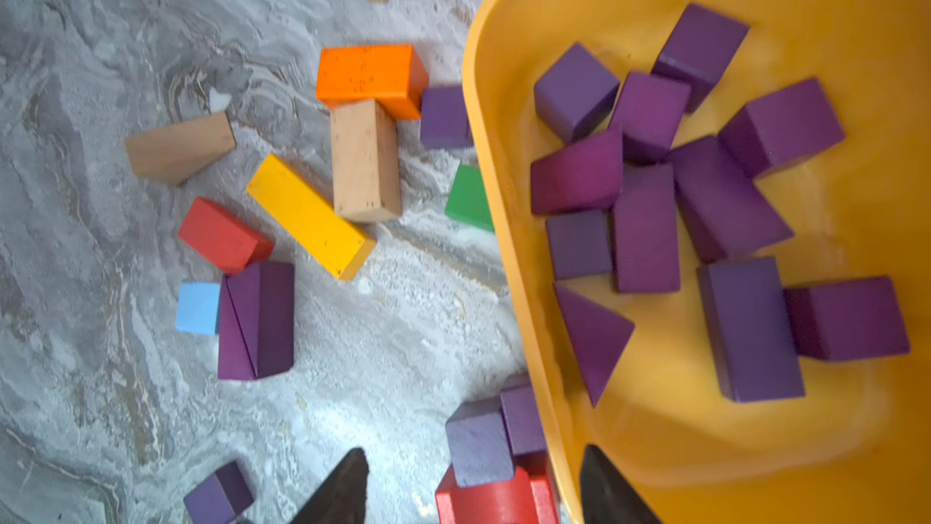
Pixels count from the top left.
sideways move to the dozen purple bricks located at (643,226)	Right 8 centimetres.
Image vertical correction to aim the fingers at the red arch located at (497,507)	Down.
TCP vertical move in camera frame for the dozen purple bricks located at (643,226)	Up.
the storage bin located at (671,447) from gripper fingertips	13 centimetres.
fingers to the red arch located at (497,507) forward along the tool axis	5 centimetres.
the red arch located at (497,507) left/right of gripper	Right.
